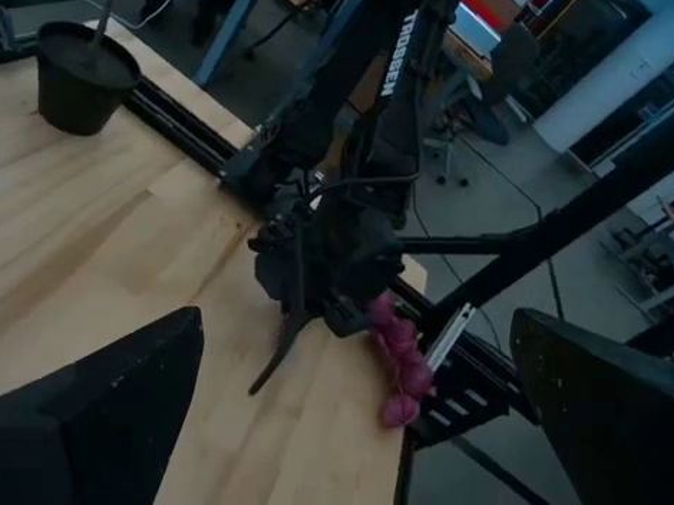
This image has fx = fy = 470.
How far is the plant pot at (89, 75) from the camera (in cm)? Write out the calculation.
Actual span: about 13.7 cm
Opposite edges: (88, 27), (88, 134)
Apparent span = 134 - 27 = 107 px
Depth = focal length * actual span / apparent span = 470 * 13.7 / 107 = 60.2 cm
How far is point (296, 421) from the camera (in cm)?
54.7
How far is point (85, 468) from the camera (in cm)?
6.2
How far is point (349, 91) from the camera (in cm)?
61.3
